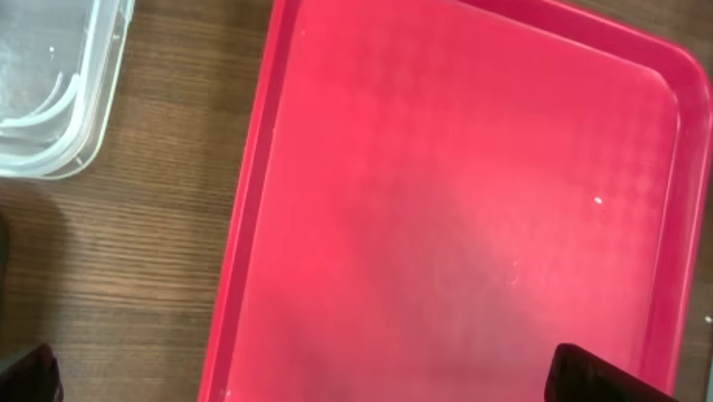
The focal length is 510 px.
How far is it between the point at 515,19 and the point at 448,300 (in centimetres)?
16.8

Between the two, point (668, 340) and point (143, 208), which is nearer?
point (143, 208)

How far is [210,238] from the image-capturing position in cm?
24.6

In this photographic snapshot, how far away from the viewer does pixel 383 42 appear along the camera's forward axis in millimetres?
273

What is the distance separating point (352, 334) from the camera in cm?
27.4

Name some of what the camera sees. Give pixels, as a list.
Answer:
- clear tub (44, 83)

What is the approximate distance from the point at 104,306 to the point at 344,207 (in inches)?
5.07

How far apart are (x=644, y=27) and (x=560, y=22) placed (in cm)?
7.9

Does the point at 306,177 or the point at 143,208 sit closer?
the point at 143,208

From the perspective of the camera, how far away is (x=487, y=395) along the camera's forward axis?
30.8cm

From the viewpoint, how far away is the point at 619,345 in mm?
345

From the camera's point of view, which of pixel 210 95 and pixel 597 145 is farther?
pixel 597 145

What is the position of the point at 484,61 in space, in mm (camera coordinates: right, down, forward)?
(73, -81, 297)

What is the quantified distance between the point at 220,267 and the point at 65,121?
0.10 metres

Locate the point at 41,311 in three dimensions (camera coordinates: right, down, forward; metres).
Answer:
(-0.145, 0.051, 0.219)

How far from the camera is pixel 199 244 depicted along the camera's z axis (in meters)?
0.24

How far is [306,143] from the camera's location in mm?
259

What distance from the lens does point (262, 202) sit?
0.828 feet
